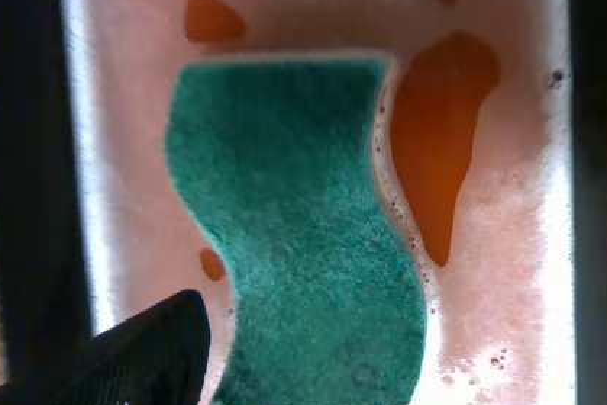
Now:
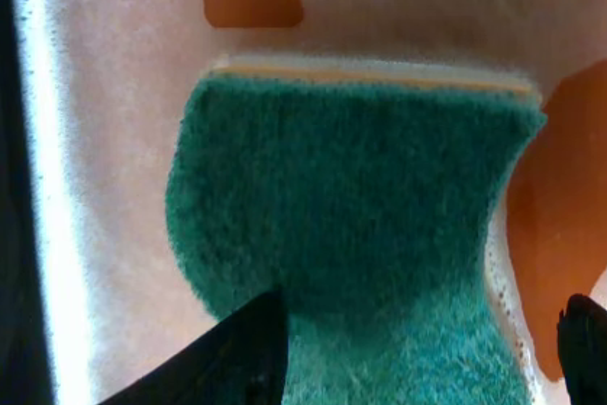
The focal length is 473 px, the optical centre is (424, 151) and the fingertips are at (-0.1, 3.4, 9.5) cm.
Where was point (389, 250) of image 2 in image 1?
[302, 159]
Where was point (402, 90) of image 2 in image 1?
[302, 62]
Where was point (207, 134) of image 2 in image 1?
[188, 98]
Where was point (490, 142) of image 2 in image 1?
[355, 87]
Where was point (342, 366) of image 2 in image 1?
[279, 239]
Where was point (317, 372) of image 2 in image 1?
[265, 250]
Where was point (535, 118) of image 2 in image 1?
[381, 71]
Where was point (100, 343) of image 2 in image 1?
[121, 264]
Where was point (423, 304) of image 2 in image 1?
[329, 196]
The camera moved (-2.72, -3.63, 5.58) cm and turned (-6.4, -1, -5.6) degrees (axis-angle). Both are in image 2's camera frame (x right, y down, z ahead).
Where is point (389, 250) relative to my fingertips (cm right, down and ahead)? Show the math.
In image 1: (302, 159)
Lens distortion: small
Without the rotation = (302, 159) rotated by (6.4, 1, 5.6) degrees = (312, 95)
Parallax in y = 95 − 250 = -155 px
Pixels from centre = 95 − 151 = -56 px
Depth = (focal length × move down − pixels from centre × move ahead) ÷ parallax = (473 × (-3.63) − (-56) × 5.58) ÷ (-155) = (-1716.99 − (-312.48)) ÷ (-155) = -1404.51 ÷ (-155) = 9.1 cm
Right of the camera = (x − centre x) × depth ÷ focal length = (389 − 424) × 9.1 ÷ 473 = -0.7 cm
Down from the camera = (y − centre y) × depth ÷ focal length = (250 − 151) × 9.1 ÷ 473 = 1.9 cm
Offset = (right, down, depth) − fingertips = (-0.7, 1.9, 9.1) − (-0.1, 3.4, 9.5) = (-0.6, -1.5, -0.4) cm
Between the fingers? maybe
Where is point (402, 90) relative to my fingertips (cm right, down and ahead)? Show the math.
In image 1: (302, 62)
Lens distortion: small
Without the rotation = (302, 62) rotated by (6.4, 1, 5.6) degrees = (319, -5)
Parallax in y = -5 − 90 = -95 px
Pixels from centre = -5 − 151 = -156 px
Depth = (focal length × move down − pixels from centre × move ahead) ÷ parallax = (473 × (-3.63) − (-156) × 5.58) ÷ (-95) = (-1716.99 − (-870.48)) ÷ (-95) = -846.51 ÷ (-95) = 8.9 cm
Right of the camera = (x − centre x) × depth ÷ focal length = (402 − 424) × 8.9 ÷ 473 = -0.4 cm
Down from the camera = (y − centre y) × depth ÷ focal length = (90 − 151) × 8.9 ÷ 473 = -1.1 cm
Offset = (right, down, depth) − fingertips = (-0.4, -1.1, 8.9) − (-0.1, 3.4, 9.5) = (-0.3, -4.5, -0.6) cm
Between the fingers? no
